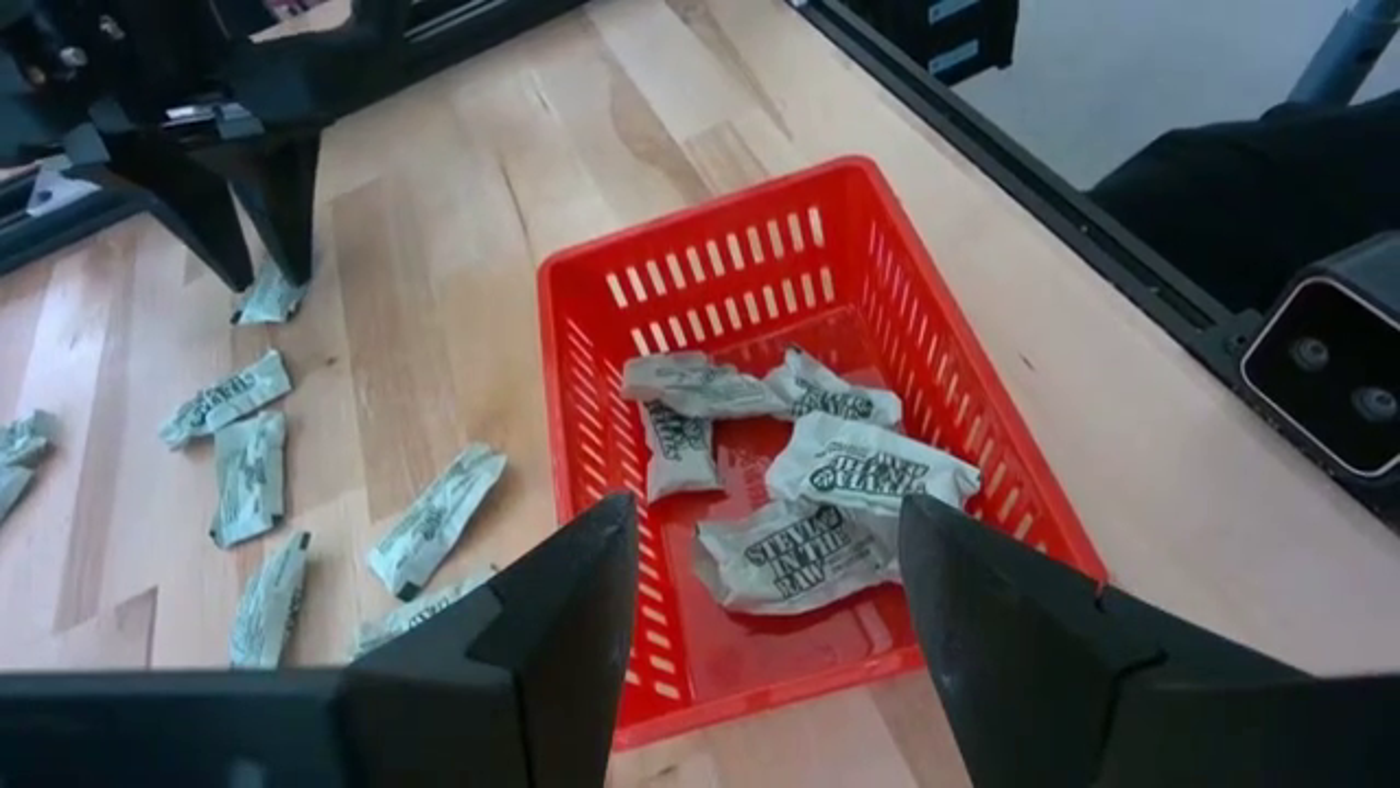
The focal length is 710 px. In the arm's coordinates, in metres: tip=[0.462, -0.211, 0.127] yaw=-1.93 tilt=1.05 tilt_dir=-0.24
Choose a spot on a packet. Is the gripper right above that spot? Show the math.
Packet: at (854, 467)
Going straight down, the gripper lands at: (827, 718)
Offset right in the picture ≈ 0.016 m
Offset up in the picture ≈ 0.059 m
Picture right, in the arm's axes = (cos(yaw), sin(yaw)) = (cos(-1.93), sin(-1.93)) = (-0.352, -0.936)
Picture up, in the arm's axes = (-sin(yaw), cos(yaw)) = (0.936, -0.352)
Move = offset right · picture right + offset up · picture up = 0.016 · (-0.352, -0.936) + 0.059 · (0.936, -0.352) = (0.050, -0.036) m
Goal = tip + move = (0.462, -0.211) + (0.050, -0.036) = (0.512, -0.247) m
Distance to move = √(0.050² + (-0.036)²) = 0.062 m
Lined up (within 0.02 m)? 0.062 ≥ 0.02, so no
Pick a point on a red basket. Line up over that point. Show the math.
Red basket: at (790, 263)
Going straight down, the gripper lands at: (827, 718)
Offset right in the picture ≈ 0.006 m, after correcting for the viewing angle (in raw pixels, the point is left of the landing spot)
Offset up in the picture ≈ 0.136 m
Picture right, in the arm's axes = (cos(yaw), sin(yaw)) = (cos(-1.93), sin(-1.93)) = (-0.352, -0.936)
Picture up, in the arm's axes = (-sin(yaw), cos(yaw)) = (0.936, -0.352)
Move = offset right · picture right + offset up · picture up = 0.006 · (-0.352, -0.936) + 0.136 · (0.936, -0.352) = (0.125, -0.053) m
Goal = tip + move = (0.462, -0.211) + (0.125, -0.053) = (0.587, -0.264) m
Distance to move = √(0.125² + (-0.053)²) = 0.136 m
Lined up to begin with (within 0.02 m)? 0.136 ≥ 0.02, so no
